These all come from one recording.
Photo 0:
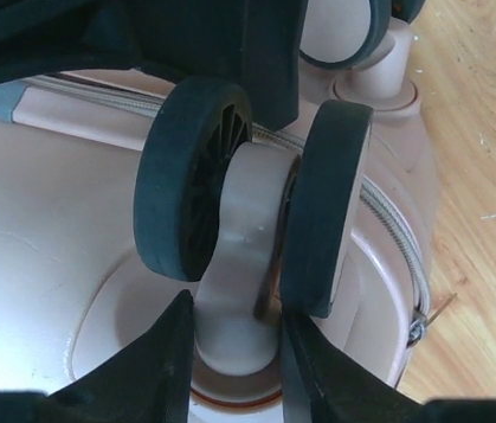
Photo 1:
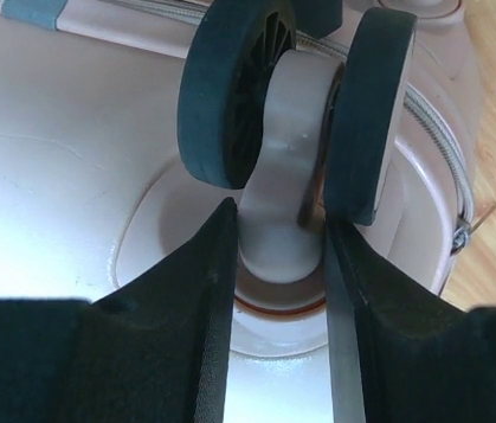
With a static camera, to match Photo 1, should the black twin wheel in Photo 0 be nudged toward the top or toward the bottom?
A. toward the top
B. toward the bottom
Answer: A
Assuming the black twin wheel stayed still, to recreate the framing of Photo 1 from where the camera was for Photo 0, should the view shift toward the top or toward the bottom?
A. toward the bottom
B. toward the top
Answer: A
